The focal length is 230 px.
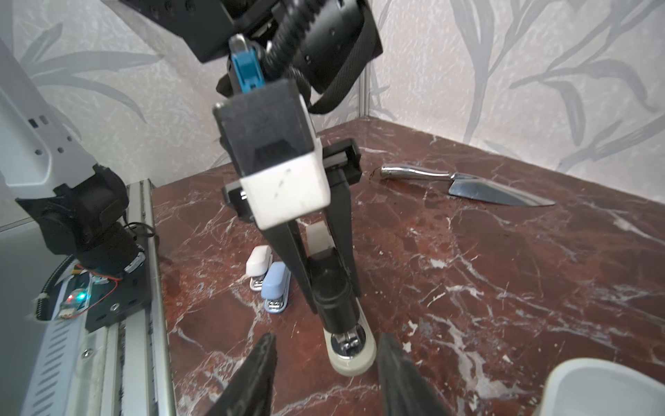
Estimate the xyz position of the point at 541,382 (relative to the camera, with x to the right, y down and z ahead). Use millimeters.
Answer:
(202, 150, 216)

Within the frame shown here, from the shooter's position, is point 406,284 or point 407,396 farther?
point 406,284

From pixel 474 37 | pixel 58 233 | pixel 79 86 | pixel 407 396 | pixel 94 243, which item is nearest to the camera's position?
pixel 407 396

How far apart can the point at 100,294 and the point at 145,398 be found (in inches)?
6.81

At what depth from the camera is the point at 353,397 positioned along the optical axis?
220mm

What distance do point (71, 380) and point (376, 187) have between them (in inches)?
19.63

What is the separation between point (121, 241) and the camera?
33.8cm

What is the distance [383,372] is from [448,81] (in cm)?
72.1

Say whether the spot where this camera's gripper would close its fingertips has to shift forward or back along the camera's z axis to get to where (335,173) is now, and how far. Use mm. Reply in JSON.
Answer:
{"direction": "forward", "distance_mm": 65}

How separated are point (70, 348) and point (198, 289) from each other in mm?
145

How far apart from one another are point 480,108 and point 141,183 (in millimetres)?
872

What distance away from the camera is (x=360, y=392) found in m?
0.222

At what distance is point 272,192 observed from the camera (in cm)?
8.6

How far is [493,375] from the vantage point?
223mm

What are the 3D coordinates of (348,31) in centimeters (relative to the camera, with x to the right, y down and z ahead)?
(1.7, -11.2, 15.8)

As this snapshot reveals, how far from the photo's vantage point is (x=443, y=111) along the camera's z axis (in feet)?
2.155

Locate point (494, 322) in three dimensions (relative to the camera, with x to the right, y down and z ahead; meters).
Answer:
(0.190, 0.118, 0.261)

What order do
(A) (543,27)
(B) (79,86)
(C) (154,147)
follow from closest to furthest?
(A) (543,27), (B) (79,86), (C) (154,147)

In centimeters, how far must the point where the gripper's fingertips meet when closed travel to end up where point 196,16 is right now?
18.9

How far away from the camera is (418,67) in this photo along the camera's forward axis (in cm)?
67.3

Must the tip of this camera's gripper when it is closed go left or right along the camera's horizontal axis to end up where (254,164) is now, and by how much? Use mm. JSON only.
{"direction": "left", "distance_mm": 24}

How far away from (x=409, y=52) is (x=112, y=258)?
2.666 ft

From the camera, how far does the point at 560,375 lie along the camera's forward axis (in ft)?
0.540

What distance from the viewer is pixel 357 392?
223 mm

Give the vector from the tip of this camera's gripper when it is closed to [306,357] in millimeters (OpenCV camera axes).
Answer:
(-18, 97, 156)

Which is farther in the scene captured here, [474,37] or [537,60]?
[474,37]

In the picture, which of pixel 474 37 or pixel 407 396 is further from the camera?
pixel 474 37
